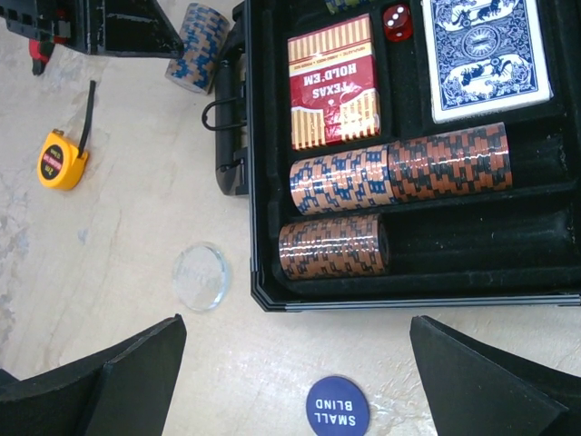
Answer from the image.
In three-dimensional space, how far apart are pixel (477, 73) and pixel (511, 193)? about 0.080 m
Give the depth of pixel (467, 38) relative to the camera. about 0.249 m
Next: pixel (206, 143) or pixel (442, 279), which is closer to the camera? pixel (442, 279)
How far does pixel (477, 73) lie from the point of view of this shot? about 0.243 m
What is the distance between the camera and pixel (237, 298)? about 0.334 m
